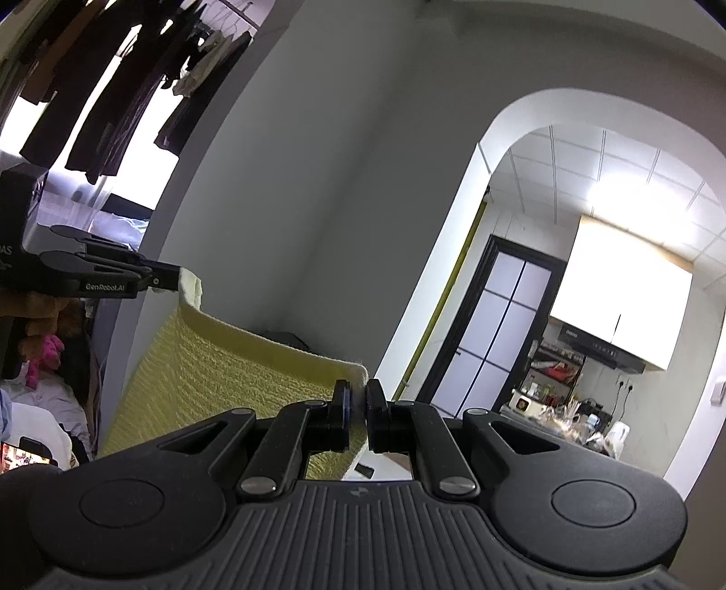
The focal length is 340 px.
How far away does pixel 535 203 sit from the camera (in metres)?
2.308

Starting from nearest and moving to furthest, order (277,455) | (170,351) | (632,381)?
(277,455) → (170,351) → (632,381)

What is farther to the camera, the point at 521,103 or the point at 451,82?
the point at 451,82

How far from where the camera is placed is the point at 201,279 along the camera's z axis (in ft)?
3.319

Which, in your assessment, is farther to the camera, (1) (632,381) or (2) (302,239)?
(1) (632,381)

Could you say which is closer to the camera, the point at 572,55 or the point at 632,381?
the point at 572,55

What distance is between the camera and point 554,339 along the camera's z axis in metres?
2.263

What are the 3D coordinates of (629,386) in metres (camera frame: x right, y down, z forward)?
(2.030, 0.598, 1.887)

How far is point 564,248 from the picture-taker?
2.375 meters

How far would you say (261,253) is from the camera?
1162 mm

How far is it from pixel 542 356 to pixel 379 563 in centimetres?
263.8

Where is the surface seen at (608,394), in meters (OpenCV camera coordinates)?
(1.867, 0.651, 1.967)

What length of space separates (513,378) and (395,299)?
177.7cm

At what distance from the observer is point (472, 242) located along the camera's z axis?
279.7cm

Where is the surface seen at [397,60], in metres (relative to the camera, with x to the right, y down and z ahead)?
(0.171, -1.120, 1.221)

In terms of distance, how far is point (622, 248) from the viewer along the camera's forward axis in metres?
1.789

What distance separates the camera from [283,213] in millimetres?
1168

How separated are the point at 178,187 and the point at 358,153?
749 millimetres

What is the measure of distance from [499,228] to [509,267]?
0.366 metres

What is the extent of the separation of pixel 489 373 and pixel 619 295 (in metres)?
1.221

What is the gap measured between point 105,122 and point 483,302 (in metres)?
2.840

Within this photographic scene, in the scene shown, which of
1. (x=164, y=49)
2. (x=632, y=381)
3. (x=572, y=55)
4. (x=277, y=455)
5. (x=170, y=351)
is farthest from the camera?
(x=632, y=381)

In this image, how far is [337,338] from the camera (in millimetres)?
1231
